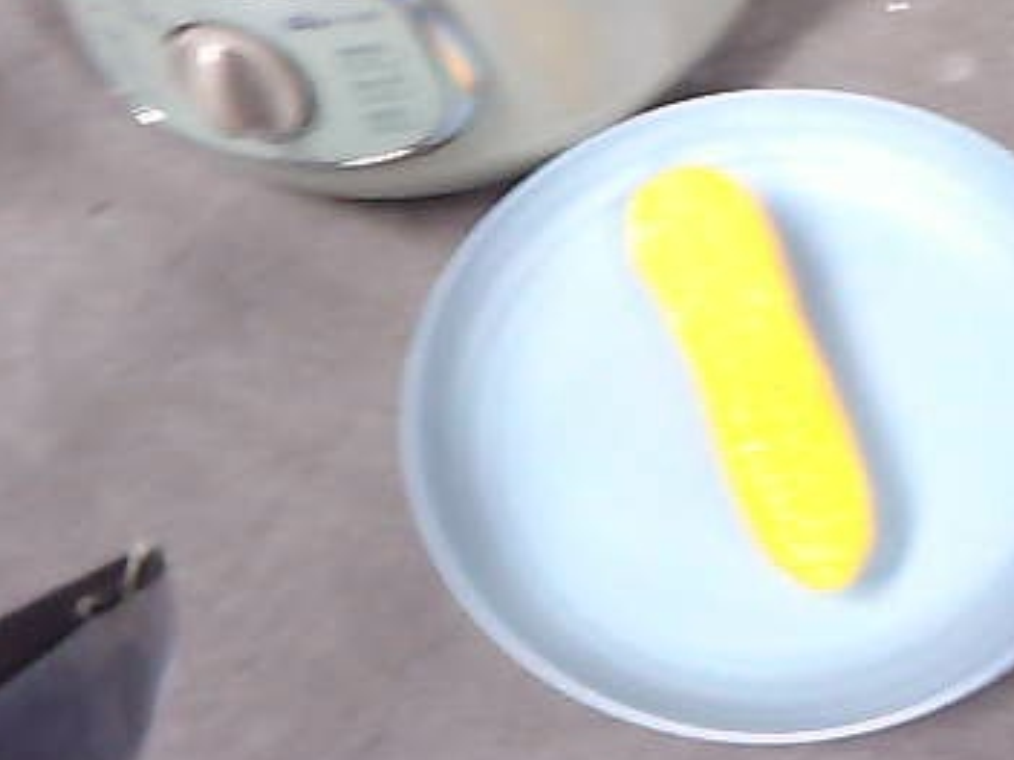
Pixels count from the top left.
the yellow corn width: 1.4 in
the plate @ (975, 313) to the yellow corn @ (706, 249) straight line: 3.2 in
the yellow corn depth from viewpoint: 14.2 in
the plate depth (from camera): 14.7 in
